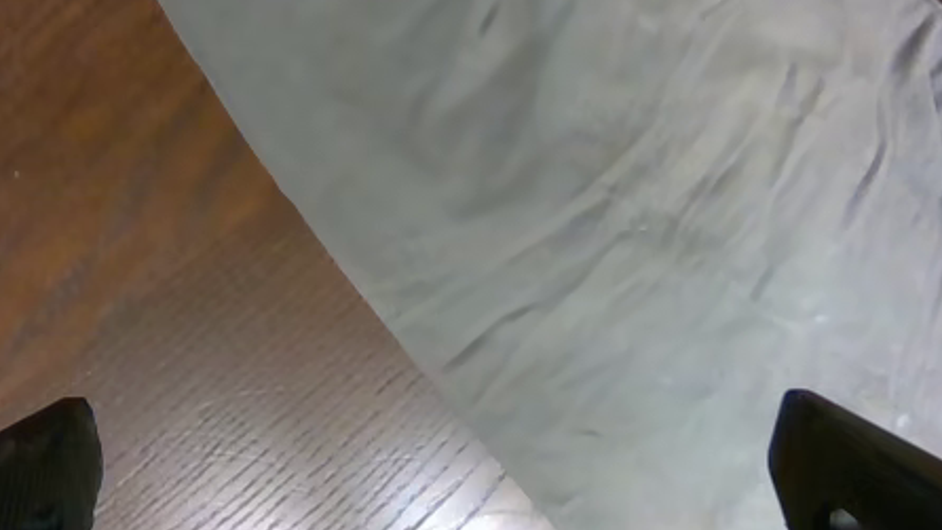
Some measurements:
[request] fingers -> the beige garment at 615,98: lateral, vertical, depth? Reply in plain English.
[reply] Travel 6.9cm to the right, 0.0cm up and 17.8cm forward.
